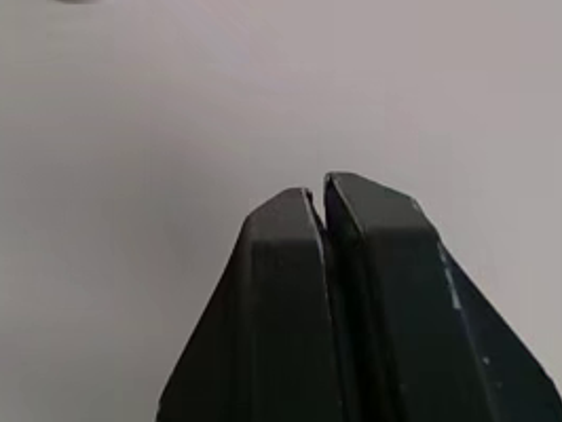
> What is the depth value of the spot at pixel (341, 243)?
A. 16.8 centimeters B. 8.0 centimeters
B
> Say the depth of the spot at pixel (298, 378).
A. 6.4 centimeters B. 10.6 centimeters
A
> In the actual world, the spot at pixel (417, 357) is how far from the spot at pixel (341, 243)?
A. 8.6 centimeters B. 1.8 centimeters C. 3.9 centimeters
B
